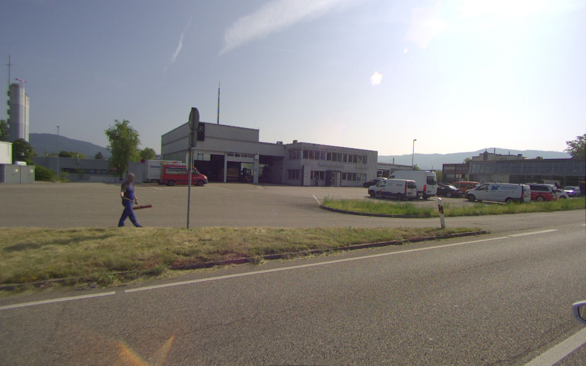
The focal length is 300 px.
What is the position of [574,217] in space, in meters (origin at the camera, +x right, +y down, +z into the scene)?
(14.60, 1.63, 15.69)

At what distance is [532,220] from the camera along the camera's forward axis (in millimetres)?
14268

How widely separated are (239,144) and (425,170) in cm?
2841

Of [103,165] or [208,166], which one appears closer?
[208,166]

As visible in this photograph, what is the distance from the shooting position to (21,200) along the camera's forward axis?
1405 cm

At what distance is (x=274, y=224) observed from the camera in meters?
9.32

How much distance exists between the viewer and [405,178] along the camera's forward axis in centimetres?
2616

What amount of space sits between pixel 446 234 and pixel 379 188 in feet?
62.2

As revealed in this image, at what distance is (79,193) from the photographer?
60.7 feet

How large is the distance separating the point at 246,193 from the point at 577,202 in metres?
29.1

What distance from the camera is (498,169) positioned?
65.1 m

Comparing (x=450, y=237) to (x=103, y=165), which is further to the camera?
(x=103, y=165)

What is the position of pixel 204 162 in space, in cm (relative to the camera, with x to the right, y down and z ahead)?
(-1985, -484, 6594)

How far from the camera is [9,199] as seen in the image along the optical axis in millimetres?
14239

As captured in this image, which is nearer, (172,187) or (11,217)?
(11,217)

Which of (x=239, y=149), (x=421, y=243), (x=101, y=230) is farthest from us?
(x=239, y=149)

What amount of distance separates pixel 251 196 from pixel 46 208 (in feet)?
40.0

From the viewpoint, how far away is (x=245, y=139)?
1859 inches

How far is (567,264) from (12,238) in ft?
35.8

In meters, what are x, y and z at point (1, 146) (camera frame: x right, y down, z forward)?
(-36.71, -4.68, 37.57)

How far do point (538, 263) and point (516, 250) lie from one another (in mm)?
1447

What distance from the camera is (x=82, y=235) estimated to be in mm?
6125

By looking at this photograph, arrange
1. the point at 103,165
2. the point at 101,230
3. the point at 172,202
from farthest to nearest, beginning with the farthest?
the point at 103,165, the point at 172,202, the point at 101,230
